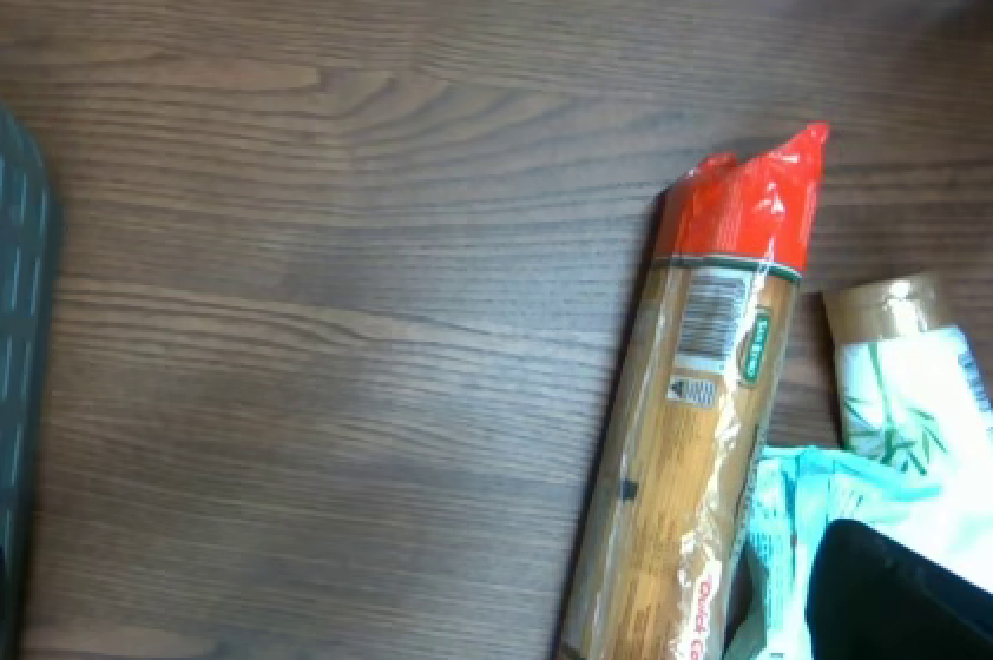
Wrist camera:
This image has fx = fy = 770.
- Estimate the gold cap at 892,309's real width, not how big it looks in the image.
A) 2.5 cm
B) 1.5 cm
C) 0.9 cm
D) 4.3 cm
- A
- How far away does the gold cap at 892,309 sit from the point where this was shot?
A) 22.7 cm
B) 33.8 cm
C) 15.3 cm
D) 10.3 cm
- B
